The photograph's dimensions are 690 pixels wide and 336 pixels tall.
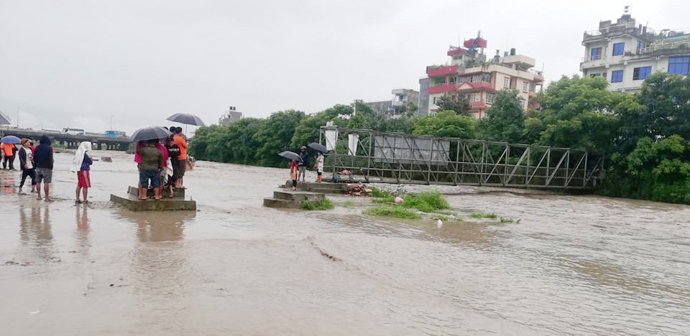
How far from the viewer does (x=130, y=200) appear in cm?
1045

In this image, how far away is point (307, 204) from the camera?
13391 mm

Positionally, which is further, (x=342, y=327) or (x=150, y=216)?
(x=150, y=216)

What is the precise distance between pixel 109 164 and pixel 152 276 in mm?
38612

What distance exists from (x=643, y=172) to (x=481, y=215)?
1919cm

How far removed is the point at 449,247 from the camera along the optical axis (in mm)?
8625

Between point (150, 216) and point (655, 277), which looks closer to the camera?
point (655, 277)

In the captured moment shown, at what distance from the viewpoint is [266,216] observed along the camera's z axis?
11375 mm

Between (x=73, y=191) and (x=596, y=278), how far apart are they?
47.0 feet

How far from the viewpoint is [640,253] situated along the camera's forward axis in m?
9.46

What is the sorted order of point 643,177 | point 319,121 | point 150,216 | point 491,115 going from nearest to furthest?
1. point 150,216
2. point 643,177
3. point 491,115
4. point 319,121

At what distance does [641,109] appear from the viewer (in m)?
27.6

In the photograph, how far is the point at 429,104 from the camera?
6328 centimetres

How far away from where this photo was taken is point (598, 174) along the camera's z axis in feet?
103

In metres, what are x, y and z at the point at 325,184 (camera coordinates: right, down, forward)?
(-0.85, 0.70, 19.98)

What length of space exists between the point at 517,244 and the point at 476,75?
50.6 m

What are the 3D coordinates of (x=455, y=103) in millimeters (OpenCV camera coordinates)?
(11305, -6665, 47500)

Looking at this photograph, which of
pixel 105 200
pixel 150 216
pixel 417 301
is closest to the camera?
pixel 417 301

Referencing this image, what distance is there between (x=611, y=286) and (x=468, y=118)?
35366mm

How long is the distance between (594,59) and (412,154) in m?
36.1

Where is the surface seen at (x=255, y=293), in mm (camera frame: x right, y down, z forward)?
(-942, 1320, 4879)

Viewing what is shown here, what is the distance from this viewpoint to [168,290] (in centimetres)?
473

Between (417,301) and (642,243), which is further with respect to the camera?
(642,243)
